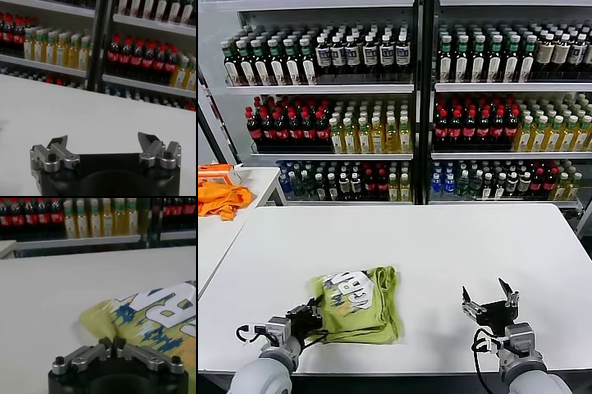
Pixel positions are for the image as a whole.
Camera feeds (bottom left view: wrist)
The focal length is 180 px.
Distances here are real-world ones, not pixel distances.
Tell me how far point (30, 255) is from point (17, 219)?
0.318m

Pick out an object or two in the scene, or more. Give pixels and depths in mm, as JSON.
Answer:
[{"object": "printed shirt", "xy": [187, 320], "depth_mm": 245}]

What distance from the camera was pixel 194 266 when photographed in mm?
437

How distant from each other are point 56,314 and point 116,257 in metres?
0.292

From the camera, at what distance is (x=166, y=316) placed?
249mm

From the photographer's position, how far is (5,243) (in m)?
0.751

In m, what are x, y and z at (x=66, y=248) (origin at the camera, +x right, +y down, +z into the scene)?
(-0.217, -0.331, 1.234)

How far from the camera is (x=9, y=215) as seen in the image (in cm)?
95.3

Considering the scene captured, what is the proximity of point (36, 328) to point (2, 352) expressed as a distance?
2.24 inches

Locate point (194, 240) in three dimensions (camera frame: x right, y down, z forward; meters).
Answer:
(0.684, -0.391, 1.233)

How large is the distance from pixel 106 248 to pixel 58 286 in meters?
0.902

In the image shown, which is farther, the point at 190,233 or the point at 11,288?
the point at 190,233

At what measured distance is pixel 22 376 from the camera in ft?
0.664

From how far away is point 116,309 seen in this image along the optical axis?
26.7cm

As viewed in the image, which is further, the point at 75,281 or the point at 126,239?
the point at 126,239

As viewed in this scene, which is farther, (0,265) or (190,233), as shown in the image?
(190,233)

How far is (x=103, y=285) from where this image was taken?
38.1 cm

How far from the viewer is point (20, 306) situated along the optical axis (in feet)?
1.068
